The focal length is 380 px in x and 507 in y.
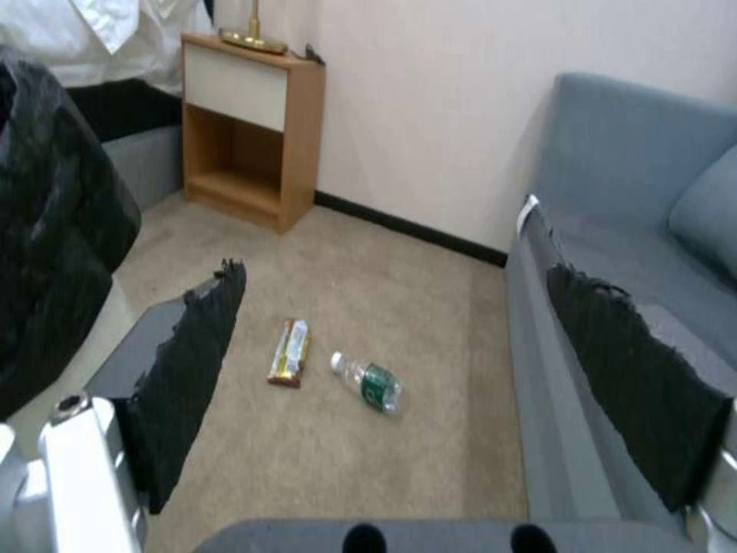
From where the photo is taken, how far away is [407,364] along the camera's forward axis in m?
0.954

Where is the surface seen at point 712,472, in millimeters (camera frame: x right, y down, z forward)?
(66, 28, 72)

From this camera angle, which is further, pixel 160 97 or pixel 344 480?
pixel 160 97

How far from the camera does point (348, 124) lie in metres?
1.500

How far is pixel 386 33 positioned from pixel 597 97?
0.730 metres

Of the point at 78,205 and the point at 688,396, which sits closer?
the point at 688,396

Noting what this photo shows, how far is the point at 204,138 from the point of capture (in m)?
1.399

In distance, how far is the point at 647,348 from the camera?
0.084 m

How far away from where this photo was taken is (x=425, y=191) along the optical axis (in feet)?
4.923

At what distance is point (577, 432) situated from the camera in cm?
51.2

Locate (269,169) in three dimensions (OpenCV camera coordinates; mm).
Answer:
(-434, -352, 1598)

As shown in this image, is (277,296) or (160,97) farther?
(160,97)

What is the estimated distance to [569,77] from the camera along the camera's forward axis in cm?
116.3

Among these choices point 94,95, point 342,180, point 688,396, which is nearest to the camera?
point 688,396

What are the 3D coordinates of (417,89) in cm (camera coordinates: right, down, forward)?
(17.7, -53.4, 140.1)

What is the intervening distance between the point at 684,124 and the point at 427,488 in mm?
1087

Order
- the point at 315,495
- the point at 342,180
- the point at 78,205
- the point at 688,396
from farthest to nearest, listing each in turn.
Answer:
the point at 342,180
the point at 315,495
the point at 78,205
the point at 688,396

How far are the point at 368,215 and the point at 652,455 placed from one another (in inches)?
59.84

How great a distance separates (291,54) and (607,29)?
105.8 cm

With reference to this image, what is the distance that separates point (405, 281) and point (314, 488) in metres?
0.710

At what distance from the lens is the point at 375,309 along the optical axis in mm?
1113

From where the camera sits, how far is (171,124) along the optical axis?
135.1 centimetres

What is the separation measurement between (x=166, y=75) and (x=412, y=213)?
963 millimetres
